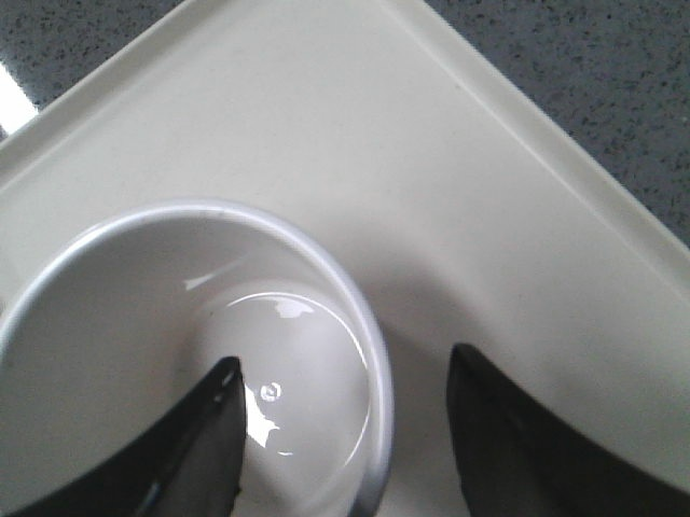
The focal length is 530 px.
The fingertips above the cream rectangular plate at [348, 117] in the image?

No.

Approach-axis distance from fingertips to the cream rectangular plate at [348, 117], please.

0.130 m.

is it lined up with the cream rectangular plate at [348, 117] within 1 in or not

No.

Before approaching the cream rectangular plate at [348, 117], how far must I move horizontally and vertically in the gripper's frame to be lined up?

0.001 m left, 0.043 m up.

